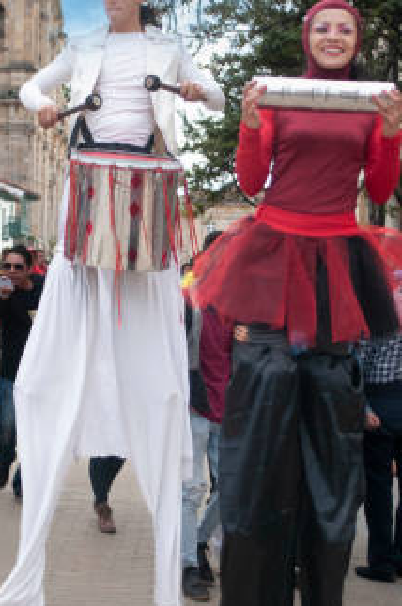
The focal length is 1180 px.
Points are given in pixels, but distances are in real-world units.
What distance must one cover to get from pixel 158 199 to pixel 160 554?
5.20ft

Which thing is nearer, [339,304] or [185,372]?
[339,304]

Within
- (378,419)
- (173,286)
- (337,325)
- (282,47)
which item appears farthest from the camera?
(282,47)

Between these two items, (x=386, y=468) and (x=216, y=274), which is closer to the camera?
(x=216, y=274)

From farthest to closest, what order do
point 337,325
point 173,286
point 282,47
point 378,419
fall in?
point 282,47, point 378,419, point 173,286, point 337,325

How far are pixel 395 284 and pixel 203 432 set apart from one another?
324 centimetres

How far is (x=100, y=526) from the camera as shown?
27.0ft

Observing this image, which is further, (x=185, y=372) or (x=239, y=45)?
(x=239, y=45)

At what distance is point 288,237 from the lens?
3.89 m

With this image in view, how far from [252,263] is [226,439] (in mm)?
584

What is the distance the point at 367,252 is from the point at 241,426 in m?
0.74

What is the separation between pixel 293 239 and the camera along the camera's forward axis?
153 inches

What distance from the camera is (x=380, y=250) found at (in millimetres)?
4063

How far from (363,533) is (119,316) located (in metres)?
4.11

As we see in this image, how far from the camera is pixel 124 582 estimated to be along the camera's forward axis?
6778mm

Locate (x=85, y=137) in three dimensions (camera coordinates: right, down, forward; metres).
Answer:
(-0.51, -0.73, 5.22)

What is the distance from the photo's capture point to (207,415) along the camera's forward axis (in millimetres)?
7035

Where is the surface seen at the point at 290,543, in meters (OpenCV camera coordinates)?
(0.29, 0.79, 3.89)

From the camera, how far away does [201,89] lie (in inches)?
206

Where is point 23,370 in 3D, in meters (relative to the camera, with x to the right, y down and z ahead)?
(-0.79, 0.30, 5.19)

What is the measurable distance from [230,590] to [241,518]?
0.25 metres

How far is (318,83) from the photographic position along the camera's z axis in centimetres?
392

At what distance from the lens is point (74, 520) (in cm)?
861
